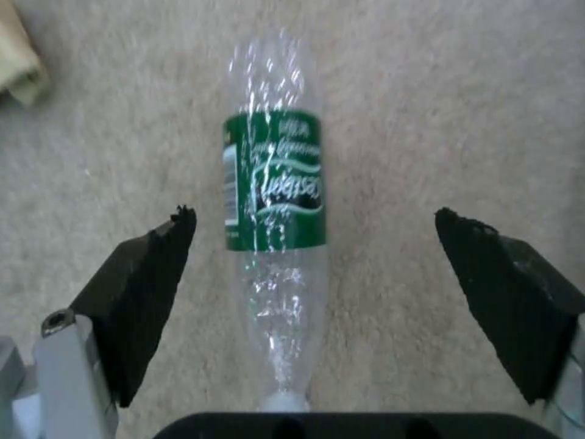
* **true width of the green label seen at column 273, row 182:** 5 centimetres
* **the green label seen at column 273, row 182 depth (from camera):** 14 centimetres
